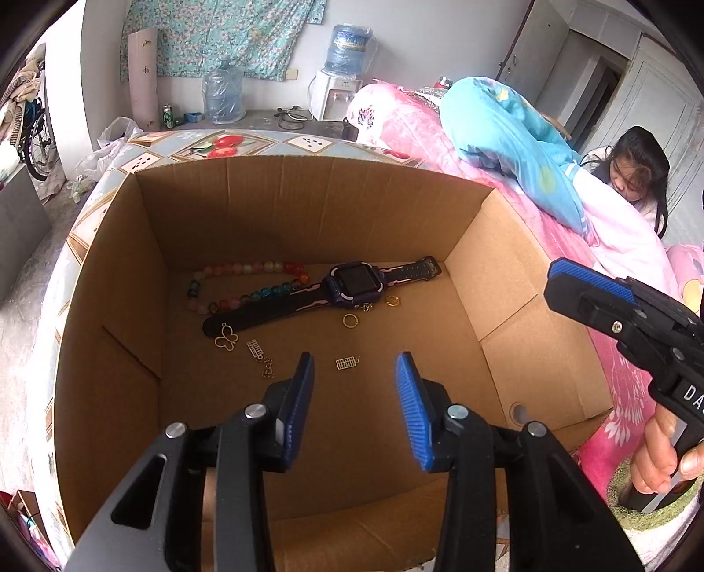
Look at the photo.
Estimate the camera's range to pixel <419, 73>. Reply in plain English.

About 156.0 cm.

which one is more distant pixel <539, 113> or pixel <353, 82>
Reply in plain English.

Pixel <353, 82>.

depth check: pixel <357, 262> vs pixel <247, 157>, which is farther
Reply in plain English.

Pixel <357, 262> is further.

